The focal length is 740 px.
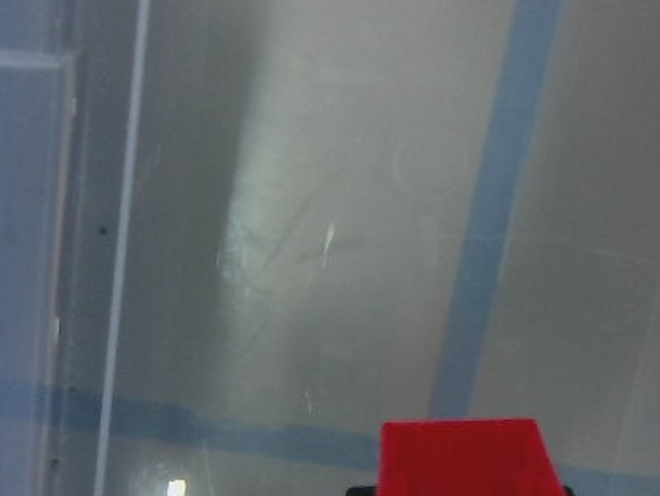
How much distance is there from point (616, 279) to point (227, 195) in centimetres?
9.4

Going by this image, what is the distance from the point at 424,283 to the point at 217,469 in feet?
0.23

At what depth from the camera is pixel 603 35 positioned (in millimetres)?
160

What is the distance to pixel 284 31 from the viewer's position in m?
0.16

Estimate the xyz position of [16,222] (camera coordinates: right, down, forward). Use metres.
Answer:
(-0.066, -0.005, 0.163)

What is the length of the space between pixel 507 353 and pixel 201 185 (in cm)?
8.3

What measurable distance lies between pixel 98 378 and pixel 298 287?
5.3 centimetres

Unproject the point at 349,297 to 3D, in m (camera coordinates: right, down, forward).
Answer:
(0.005, 0.012, 0.176)

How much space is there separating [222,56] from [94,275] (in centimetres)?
5.8

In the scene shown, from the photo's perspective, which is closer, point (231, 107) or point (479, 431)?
point (479, 431)

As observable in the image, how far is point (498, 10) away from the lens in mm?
161

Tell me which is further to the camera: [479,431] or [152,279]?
[152,279]

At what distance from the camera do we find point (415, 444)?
0.14 meters

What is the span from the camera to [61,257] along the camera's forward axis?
0.581ft

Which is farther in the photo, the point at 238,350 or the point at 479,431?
the point at 238,350

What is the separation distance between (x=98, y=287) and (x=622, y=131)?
12.7 cm

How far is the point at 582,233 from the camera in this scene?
17.0 cm

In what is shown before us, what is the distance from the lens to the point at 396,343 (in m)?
0.18

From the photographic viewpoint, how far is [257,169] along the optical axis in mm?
171

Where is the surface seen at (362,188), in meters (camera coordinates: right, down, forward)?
(0.008, -0.014, 0.170)

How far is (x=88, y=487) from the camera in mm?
189
